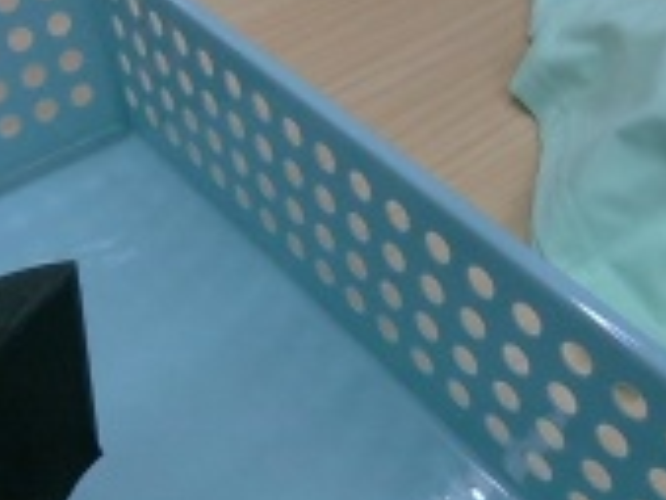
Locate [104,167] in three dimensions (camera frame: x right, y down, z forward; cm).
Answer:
(-8.9, -3.3, 34.2)

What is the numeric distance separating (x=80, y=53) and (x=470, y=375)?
19.8cm

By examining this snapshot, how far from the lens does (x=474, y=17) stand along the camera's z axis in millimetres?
413

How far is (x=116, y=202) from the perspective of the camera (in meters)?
0.328

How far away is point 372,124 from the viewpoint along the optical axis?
1.175ft

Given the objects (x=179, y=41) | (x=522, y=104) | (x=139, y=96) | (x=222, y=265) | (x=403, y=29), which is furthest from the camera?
(x=403, y=29)

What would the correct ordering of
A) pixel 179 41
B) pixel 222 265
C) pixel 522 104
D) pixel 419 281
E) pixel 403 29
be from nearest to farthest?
pixel 419 281 < pixel 179 41 < pixel 222 265 < pixel 522 104 < pixel 403 29

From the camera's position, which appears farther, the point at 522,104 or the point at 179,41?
the point at 522,104

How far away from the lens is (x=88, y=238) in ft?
1.036

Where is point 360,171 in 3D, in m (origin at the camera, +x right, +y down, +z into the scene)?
(0.008, -0.021, 0.228)

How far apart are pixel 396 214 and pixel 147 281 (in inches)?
4.44

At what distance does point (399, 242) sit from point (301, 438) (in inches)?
2.77

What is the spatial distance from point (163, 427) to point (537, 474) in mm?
111

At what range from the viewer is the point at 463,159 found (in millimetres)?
341

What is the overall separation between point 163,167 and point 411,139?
3.94 inches

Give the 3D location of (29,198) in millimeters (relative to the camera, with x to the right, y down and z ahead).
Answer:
(-114, -19, 331)

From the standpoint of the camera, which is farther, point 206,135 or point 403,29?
point 403,29

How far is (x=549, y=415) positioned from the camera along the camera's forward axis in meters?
0.209

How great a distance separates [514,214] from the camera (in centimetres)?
32.0

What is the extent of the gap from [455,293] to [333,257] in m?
0.056

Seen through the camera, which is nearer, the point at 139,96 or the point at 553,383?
the point at 553,383

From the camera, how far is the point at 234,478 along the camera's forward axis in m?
0.250

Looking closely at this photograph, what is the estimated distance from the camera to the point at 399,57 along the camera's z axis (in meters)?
0.392
